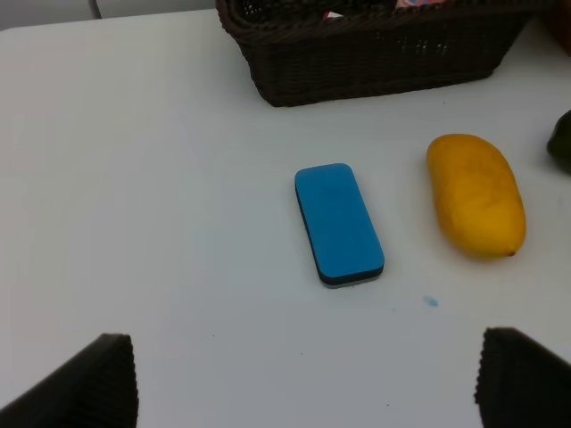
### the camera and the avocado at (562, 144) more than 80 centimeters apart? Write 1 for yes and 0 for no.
0

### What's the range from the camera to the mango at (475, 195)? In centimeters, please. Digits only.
38.7

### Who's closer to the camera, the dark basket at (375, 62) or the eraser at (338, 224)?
eraser

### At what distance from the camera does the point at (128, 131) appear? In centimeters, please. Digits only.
50.8

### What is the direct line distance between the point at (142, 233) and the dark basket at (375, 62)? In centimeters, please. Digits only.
25.2

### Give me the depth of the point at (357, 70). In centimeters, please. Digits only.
49.3

